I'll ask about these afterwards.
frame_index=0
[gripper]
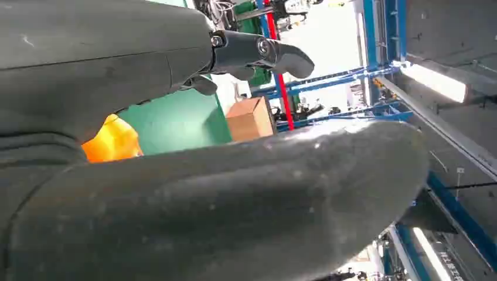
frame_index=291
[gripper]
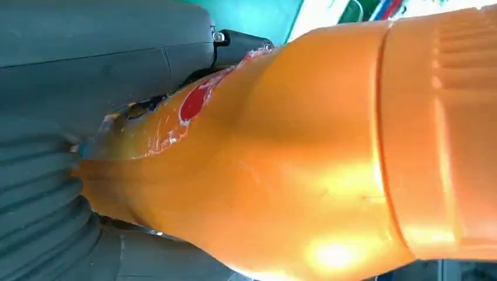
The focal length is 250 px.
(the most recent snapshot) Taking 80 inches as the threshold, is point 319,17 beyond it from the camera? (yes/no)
no
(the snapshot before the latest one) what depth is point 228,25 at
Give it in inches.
45.8
